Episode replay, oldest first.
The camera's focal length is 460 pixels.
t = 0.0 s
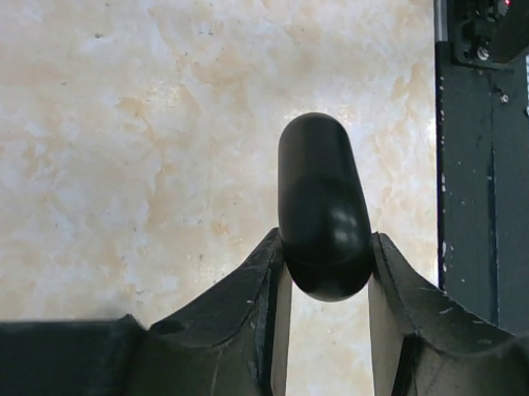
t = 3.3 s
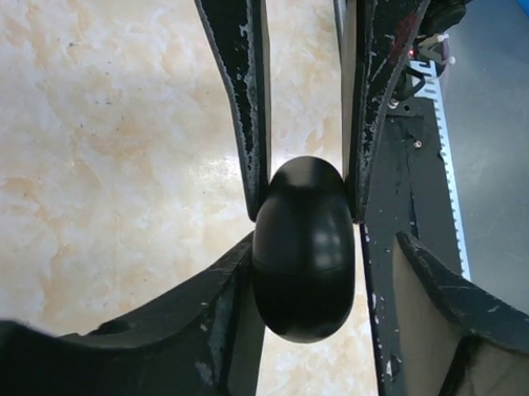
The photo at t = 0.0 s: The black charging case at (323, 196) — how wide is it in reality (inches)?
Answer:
That'd be about 0.9 inches.
